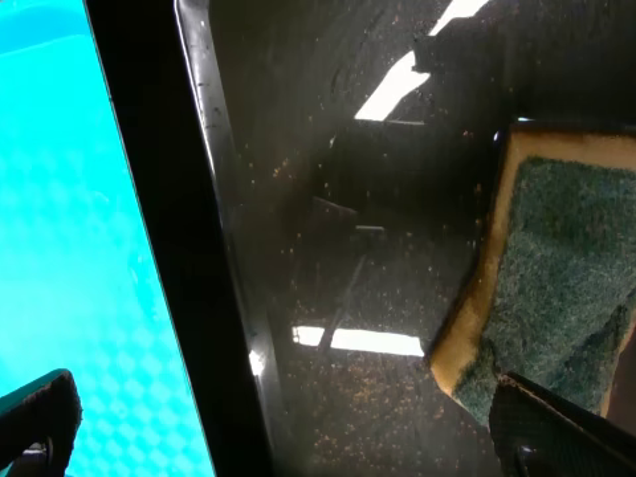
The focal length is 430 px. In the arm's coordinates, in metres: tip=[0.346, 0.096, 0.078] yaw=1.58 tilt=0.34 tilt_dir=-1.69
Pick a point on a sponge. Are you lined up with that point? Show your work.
Sponge: at (599, 225)
Going straight down, the gripper lands at: (353, 251)
Offset right in the image ≈ 0.067 m
Offset up in the image ≈ 0.030 m
Image right, in the arm's axes = (cos(yaw), sin(yaw)) = (cos(1.58), sin(1.58)) = (-0.009, 1.000)
Image up, in the arm's axes = (-sin(yaw), cos(yaw)) = (-1.000, -0.009)
Move = offset right * image right + offset up * image up = 0.067 * (-0.009, 1.000) + 0.030 * (-1.000, -0.009) = (-0.031, 0.067) m
Target = tip + move = (0.346, 0.096) + (-0.031, 0.067) = (0.315, 0.163) m
Distance to move = sqrt((-0.031)^2 + 0.067^2) = 0.074 m
Lined up (within 0.02 m)? 0.074 >= 0.02, so no
